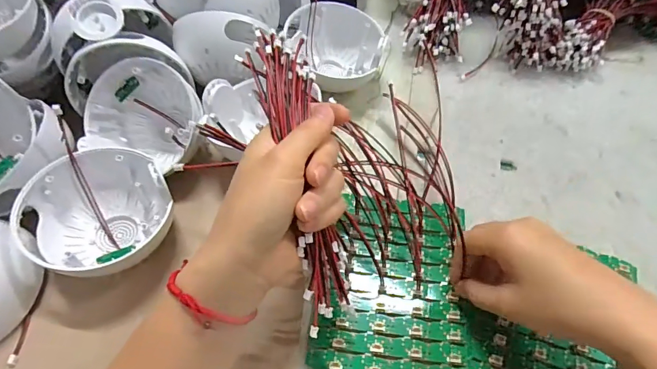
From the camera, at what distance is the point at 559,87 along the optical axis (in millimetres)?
494

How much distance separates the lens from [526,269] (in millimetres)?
260

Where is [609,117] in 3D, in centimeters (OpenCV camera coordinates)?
(32.7, -7.8, 45.8)

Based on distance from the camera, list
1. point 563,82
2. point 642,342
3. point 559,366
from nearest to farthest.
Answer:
point 642,342
point 559,366
point 563,82

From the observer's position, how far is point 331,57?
51.1cm

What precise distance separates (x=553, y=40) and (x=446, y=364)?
40.8cm

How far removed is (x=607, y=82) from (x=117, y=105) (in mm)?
571

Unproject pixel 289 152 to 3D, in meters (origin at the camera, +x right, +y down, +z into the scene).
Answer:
(-0.023, -0.020, 0.252)

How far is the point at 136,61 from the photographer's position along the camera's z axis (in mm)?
408

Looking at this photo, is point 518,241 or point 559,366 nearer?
point 518,241

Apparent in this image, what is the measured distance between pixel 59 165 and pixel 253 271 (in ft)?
0.759

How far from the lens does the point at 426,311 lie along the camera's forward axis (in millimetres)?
332

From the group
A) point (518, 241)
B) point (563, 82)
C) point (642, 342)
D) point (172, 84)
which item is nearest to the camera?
point (642, 342)

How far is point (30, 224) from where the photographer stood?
35.7 centimetres

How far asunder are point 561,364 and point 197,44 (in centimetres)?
43.7

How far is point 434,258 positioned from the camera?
362mm

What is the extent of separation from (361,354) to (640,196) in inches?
12.72

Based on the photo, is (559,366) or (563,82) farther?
(563,82)

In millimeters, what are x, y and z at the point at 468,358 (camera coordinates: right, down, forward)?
(108, 134, 308)

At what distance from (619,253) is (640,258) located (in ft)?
0.058

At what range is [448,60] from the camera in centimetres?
52.5

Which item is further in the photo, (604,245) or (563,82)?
(563,82)

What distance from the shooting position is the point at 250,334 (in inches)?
12.79
